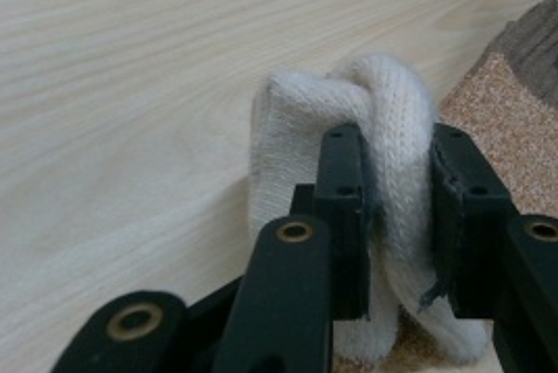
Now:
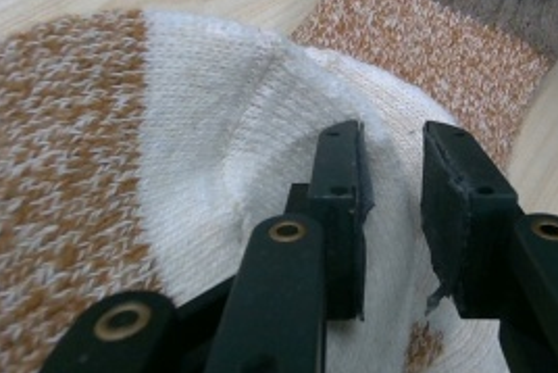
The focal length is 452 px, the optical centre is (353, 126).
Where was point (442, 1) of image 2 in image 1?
[537, 96]
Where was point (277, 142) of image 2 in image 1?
hidden
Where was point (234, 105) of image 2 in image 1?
hidden
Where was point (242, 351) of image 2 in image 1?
on the gripper
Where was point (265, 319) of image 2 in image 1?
on the gripper
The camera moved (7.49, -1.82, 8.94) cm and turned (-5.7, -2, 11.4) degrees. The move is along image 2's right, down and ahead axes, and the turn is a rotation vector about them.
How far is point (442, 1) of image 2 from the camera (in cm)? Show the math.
Same point in image 1: (537, 96)
Lens distortion: small
Without the rotation = (537, 96) rotated by (5.7, 2, -11.4) degrees = (544, 11)
Disparity in x = 544 - 442 = 102 px
Pixels from centre = 544 - 353 = 191 px
Depth = (focal length · move right - pixels from centre · move ahead) / disparity = (452 · 7.49 - 191 · 8.94) / 102 = (3385.48 - 1707.54) / 102 = 1677.94 / 102 = 16.5 cm
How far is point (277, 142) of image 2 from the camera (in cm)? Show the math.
Same point in image 1: hidden, so can't triangulate
Depth by eye ≈ 9.9 cm
